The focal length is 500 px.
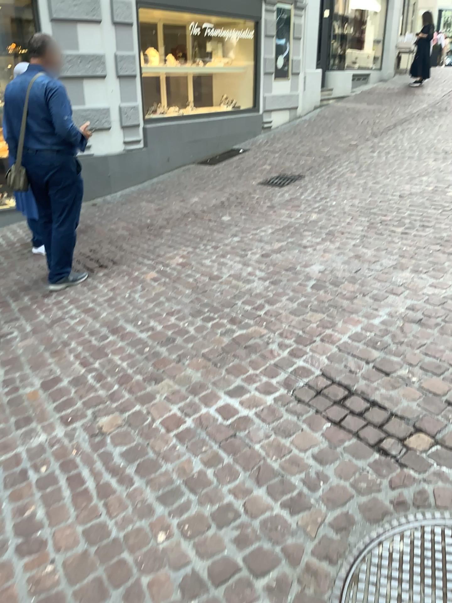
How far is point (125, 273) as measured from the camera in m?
3.96

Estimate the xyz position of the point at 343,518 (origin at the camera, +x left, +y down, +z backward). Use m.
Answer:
(-0.39, 0.73, -1.65)

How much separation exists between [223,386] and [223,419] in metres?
0.24

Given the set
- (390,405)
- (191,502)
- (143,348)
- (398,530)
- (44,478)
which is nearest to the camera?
(398,530)

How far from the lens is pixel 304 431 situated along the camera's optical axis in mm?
2049

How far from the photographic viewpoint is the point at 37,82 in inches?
127

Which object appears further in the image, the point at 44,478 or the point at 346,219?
the point at 346,219

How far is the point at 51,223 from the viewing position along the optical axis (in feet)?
11.9

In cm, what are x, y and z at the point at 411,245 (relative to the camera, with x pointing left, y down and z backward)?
(-139, -37, -374)

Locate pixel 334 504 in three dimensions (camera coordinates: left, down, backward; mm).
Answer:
(-371, 709, -1700)

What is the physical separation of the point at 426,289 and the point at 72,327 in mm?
2202

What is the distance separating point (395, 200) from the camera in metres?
4.86

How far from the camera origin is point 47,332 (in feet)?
10.5

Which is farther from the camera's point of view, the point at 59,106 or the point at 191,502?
the point at 59,106

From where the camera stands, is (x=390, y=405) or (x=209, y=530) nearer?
(x=209, y=530)

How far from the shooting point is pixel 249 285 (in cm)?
341

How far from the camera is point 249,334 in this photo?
2809 mm

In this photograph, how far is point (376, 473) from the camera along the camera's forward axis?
1.80 metres

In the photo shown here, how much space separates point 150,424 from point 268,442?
1.75ft

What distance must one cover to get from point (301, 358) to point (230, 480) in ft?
2.83

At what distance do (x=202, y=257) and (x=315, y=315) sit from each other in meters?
1.41

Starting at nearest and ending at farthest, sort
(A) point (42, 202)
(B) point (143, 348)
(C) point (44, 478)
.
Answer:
(C) point (44, 478)
(B) point (143, 348)
(A) point (42, 202)

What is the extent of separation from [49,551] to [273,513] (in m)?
0.75
